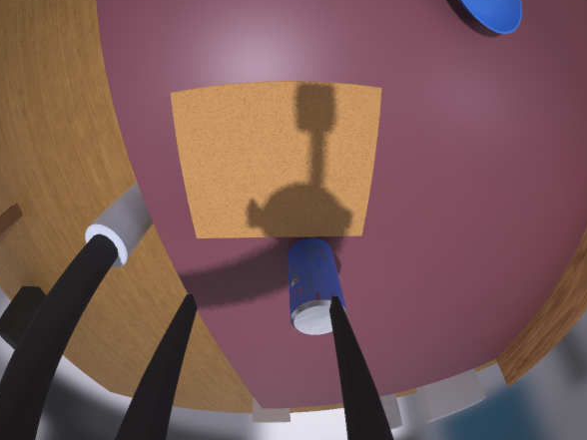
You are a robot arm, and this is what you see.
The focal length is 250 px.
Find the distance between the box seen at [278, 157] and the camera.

10.1 inches.

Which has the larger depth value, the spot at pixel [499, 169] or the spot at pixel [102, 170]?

The spot at pixel [102, 170].

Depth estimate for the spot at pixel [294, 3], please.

7.5 inches.

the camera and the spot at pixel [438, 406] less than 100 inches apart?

Yes.

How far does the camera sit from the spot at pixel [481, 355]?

27.6 inches.

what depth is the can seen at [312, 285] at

10.4 inches.

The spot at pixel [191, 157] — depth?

9.8 inches.

